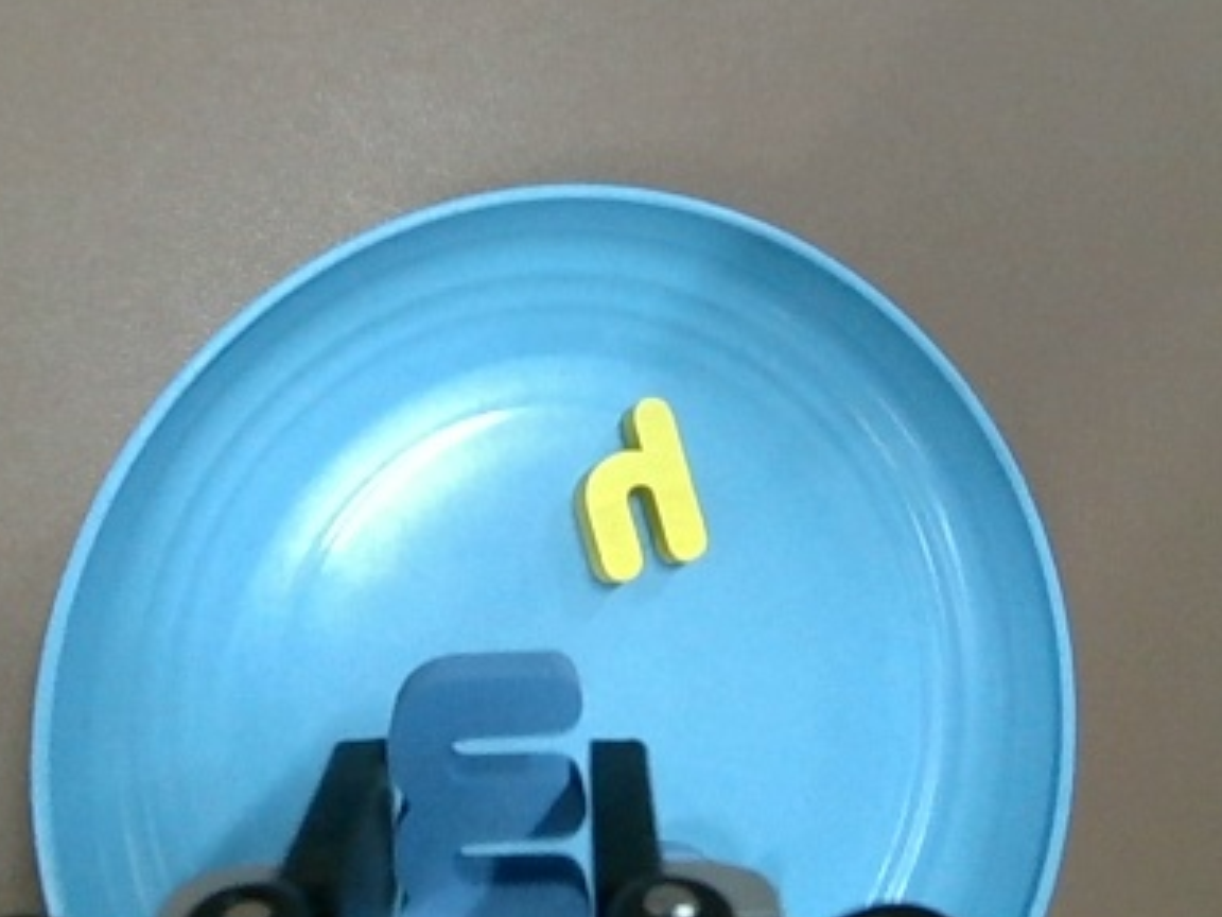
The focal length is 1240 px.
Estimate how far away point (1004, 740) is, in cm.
25.3
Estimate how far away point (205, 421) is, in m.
0.220
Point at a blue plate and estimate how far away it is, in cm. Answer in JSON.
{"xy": [332, 507], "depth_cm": 23.5}
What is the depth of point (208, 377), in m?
0.216
